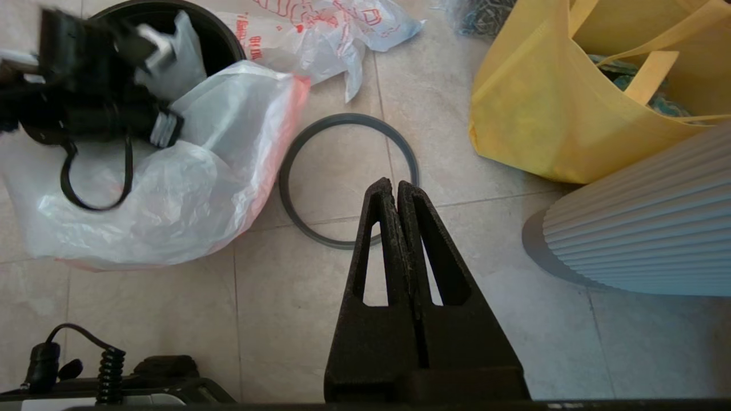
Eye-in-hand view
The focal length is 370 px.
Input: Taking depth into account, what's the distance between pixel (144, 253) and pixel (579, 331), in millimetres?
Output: About 670 millimetres apart.
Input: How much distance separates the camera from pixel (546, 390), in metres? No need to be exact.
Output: Depth: 0.60 metres.
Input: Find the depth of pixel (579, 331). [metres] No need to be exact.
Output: It's about 0.62 metres away.
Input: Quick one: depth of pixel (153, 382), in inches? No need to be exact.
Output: Pixel (153, 382) sits about 16 inches away.
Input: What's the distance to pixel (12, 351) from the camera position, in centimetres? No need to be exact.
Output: Its depth is about 64 centimetres.
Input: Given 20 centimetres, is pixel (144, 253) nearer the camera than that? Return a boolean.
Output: False
